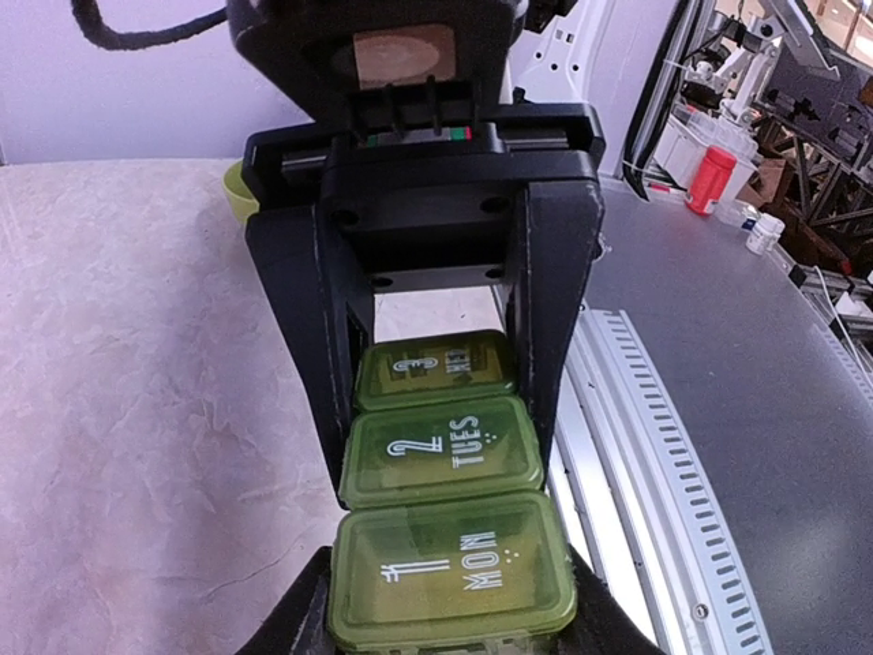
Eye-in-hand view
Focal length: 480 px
Which way, closer to the camera or farther from it, must the lid seen at (461, 572) be carried to arrive at the box seen at (446, 367)? farther
To get to the lid seen at (461, 572), does the box seen at (446, 367) need to travel up or down in the frame? down
